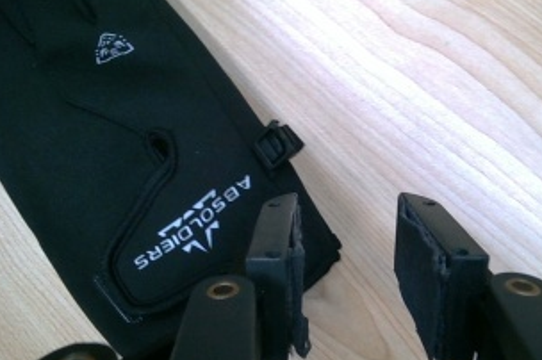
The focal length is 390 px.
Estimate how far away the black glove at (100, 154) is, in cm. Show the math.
Physical size ≈ 9.6 cm
Opposite edges: (20, 209), (223, 72)
Size in the image = √((223 - 20)² + (209 - 72)²) = 245 px
Distance = focal length · physical size / size in the image = 390 · 9.6 / 245 = 15.3 cm
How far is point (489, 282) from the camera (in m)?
0.071
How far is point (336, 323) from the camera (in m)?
0.159
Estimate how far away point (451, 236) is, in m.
0.078
